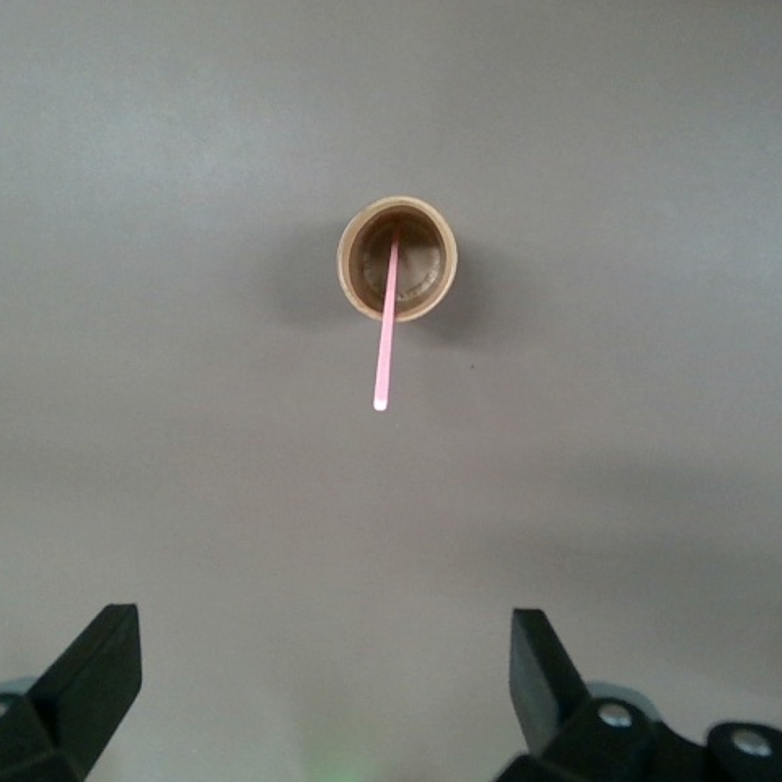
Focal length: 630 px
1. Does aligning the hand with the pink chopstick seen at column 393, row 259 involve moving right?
yes
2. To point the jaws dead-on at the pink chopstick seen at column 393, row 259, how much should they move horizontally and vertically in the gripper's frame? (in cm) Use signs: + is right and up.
(2.8, 12.2)
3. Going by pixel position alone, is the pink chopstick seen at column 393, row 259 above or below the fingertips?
above
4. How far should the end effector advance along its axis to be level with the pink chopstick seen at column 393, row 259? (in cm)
31.2
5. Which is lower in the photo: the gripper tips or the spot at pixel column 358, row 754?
the spot at pixel column 358, row 754
